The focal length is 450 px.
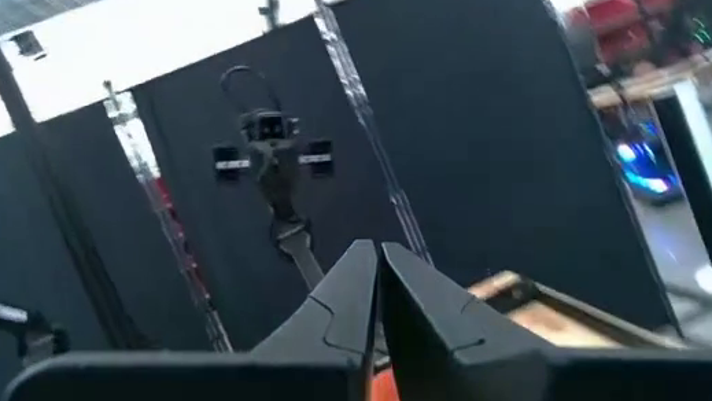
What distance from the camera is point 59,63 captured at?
3.17 metres

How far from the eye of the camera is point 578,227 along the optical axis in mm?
1567

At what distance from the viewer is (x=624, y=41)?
2.86m

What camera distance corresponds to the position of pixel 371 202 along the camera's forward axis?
154.2cm

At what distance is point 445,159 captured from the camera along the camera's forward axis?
5.046 feet

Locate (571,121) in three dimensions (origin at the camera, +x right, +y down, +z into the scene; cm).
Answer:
(73.1, -26.9, 154.0)

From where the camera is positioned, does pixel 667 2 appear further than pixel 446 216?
Yes

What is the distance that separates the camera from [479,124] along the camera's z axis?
60.30 inches

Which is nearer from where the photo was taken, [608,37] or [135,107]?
[135,107]

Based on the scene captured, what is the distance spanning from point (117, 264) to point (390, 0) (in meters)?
1.31

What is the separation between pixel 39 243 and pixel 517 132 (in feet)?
5.39

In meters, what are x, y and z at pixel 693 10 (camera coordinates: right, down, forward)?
(1.905, -1.076, 2.562)

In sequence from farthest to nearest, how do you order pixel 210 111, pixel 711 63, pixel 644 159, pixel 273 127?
pixel 644 159 → pixel 711 63 → pixel 210 111 → pixel 273 127

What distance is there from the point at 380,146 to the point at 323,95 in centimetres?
26.0

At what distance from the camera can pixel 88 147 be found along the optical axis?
1.52 metres

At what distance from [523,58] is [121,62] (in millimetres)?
2897

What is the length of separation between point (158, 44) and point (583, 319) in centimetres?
333.9

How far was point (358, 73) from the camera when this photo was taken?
1.50 meters

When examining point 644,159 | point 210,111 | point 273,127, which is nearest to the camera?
point 273,127

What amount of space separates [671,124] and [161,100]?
1.98 m

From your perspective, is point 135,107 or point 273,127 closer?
point 273,127

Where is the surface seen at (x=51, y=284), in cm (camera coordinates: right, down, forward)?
(-100.6, 27.9, 142.5)

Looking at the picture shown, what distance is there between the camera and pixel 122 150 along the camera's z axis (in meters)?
1.52
